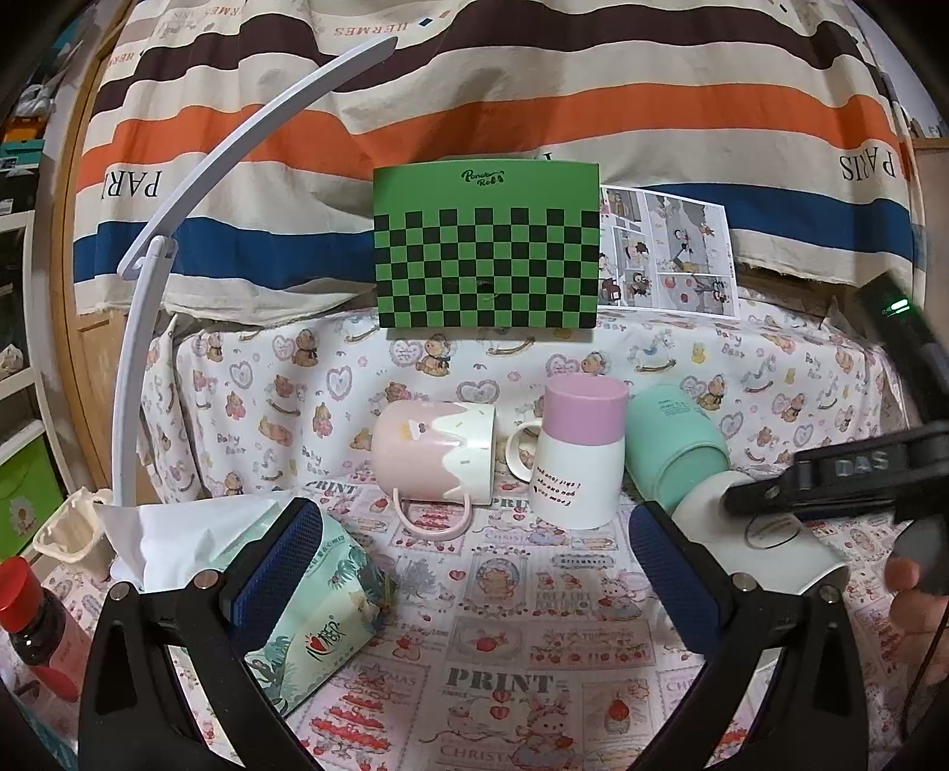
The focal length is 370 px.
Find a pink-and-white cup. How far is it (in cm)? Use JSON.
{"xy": [580, 454], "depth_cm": 24.7}
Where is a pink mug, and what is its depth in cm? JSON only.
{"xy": [436, 447], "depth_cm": 26.1}
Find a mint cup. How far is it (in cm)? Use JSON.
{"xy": [673, 447], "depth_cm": 23.7}
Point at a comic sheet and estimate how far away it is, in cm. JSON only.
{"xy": [671, 254], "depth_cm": 36.1}
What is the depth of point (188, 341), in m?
0.33
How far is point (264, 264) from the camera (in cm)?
31.3
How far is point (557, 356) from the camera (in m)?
0.30
